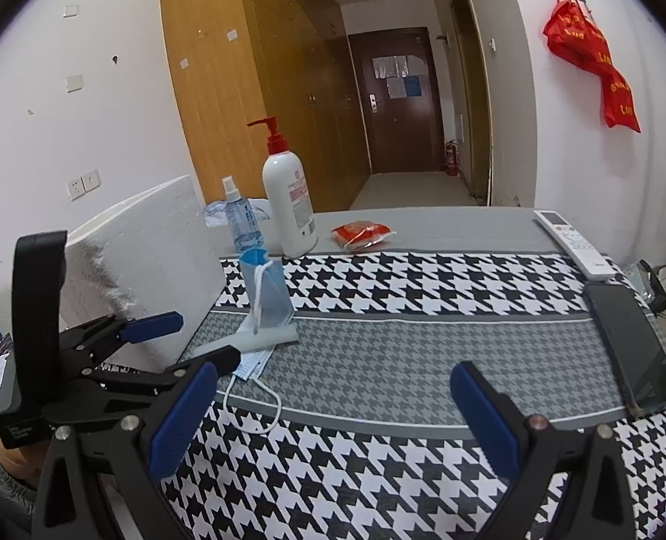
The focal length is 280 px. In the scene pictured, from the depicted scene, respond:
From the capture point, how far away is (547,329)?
0.199m

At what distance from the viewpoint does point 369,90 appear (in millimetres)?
3140

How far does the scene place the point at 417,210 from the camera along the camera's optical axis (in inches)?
18.63

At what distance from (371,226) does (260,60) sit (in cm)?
137.1

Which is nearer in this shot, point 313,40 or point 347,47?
point 313,40

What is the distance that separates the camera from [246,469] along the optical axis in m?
0.152

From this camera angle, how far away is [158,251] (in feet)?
0.793

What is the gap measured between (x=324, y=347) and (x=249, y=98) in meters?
1.443

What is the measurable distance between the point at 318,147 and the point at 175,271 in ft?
6.255

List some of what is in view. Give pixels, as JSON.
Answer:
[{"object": "remote", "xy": [574, 242]}, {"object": "black phone", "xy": [631, 346]}]

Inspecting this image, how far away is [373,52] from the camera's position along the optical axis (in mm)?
2816

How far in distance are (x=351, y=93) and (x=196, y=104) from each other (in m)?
2.241

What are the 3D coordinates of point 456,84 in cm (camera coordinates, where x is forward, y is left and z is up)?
(241.5, -136.4, 208.3)

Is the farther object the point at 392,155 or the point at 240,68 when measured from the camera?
the point at 392,155

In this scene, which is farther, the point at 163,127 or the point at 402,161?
the point at 402,161

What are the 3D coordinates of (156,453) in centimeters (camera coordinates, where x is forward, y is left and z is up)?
(5.4, 4.9, -5.0)

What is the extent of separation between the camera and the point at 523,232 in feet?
1.145

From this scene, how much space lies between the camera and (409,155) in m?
3.491
